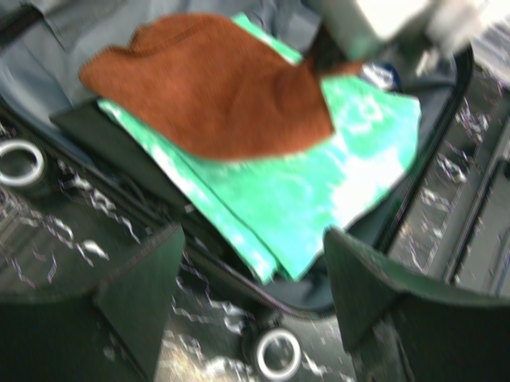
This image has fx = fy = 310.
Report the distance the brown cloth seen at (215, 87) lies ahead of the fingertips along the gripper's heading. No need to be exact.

22 cm

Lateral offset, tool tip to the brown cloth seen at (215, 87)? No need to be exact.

4 cm left

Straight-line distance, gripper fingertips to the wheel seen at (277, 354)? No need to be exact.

22 cm

